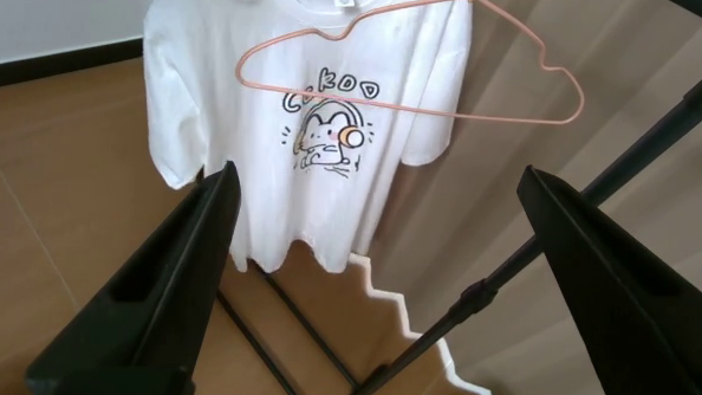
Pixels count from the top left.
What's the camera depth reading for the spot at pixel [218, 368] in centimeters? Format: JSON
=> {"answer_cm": 102.9}
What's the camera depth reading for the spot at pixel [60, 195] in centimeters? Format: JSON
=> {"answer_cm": 112.4}
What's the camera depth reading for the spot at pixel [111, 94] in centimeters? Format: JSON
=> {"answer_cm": 142.4}
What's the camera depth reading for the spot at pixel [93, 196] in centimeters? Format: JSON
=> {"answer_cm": 115.4}
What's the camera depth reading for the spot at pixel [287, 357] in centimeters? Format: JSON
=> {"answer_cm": 110.2}
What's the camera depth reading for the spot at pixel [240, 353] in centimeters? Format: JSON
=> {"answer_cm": 106.8}
